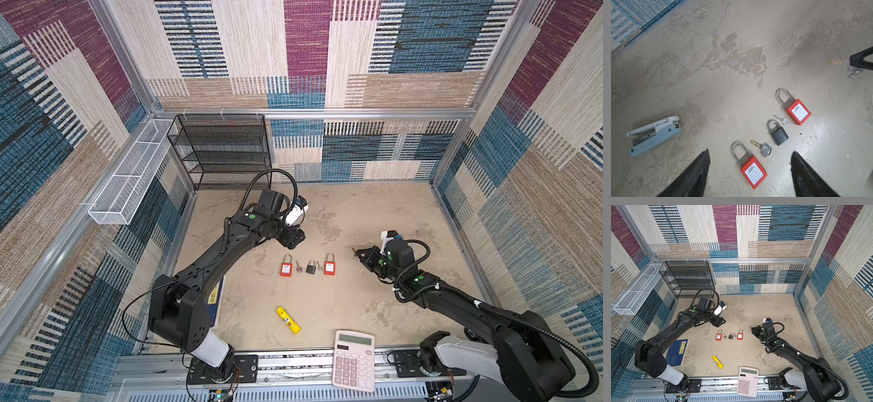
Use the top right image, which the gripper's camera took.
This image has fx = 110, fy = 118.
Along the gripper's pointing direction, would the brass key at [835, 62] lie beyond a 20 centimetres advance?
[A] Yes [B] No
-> [A] Yes
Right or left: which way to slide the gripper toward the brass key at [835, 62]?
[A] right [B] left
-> [A] right
